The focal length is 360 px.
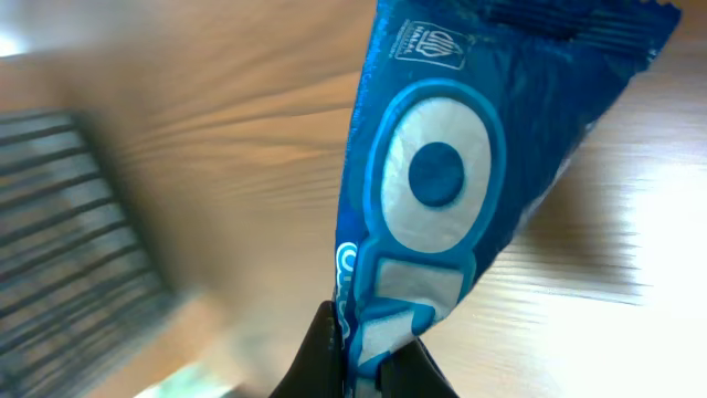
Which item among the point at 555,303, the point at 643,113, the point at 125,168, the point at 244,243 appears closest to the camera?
the point at 643,113

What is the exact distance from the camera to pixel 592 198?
11.5 cm

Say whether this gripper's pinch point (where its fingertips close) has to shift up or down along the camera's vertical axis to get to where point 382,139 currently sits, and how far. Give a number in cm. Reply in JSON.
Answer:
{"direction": "up", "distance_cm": 4.7}

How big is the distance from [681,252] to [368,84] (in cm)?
10.7

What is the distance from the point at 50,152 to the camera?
44.6 cm

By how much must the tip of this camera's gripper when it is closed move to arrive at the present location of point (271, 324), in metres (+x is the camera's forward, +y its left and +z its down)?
(0.286, 0.084, 0.100)

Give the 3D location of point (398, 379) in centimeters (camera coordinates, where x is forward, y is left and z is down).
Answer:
(5.9, -0.8, 3.0)

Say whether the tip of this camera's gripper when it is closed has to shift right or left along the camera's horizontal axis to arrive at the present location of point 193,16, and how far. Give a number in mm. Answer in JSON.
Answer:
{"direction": "left", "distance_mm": 98}

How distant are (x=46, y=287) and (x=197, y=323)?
10.29 inches

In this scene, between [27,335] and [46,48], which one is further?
[46,48]

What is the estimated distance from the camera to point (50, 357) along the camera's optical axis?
0.427m

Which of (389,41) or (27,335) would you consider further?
(27,335)

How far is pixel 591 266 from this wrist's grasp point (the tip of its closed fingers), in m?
0.091

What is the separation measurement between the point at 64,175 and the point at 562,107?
0.558 metres

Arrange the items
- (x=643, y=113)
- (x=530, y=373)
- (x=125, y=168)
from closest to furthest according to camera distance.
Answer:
(x=643, y=113), (x=530, y=373), (x=125, y=168)

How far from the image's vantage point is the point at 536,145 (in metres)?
0.074

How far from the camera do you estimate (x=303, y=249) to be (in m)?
0.260

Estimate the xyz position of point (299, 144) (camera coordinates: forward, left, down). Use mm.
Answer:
(208, 29, -31)

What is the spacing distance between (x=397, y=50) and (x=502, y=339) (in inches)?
5.86

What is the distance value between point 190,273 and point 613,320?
20.23 inches

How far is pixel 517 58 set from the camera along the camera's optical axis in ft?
0.242

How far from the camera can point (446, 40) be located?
74 millimetres

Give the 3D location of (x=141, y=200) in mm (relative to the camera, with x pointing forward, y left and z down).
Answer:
(511, 299, 5)

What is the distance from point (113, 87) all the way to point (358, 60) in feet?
1.166

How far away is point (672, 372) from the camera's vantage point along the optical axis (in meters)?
0.122

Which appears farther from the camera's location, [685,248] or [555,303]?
[555,303]

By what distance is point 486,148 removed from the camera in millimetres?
72
